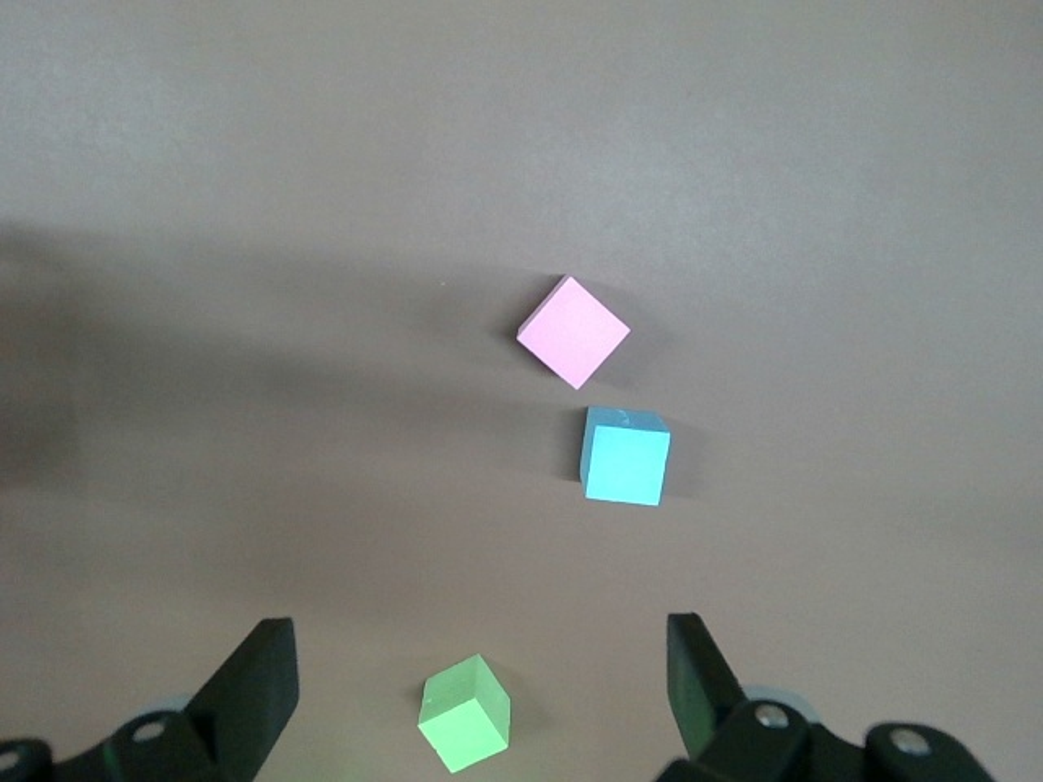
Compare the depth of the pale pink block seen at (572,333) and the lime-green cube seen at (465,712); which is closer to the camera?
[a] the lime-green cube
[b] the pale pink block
b
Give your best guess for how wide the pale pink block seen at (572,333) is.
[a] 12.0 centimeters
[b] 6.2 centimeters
b
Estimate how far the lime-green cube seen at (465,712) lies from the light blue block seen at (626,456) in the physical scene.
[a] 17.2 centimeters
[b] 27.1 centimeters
b
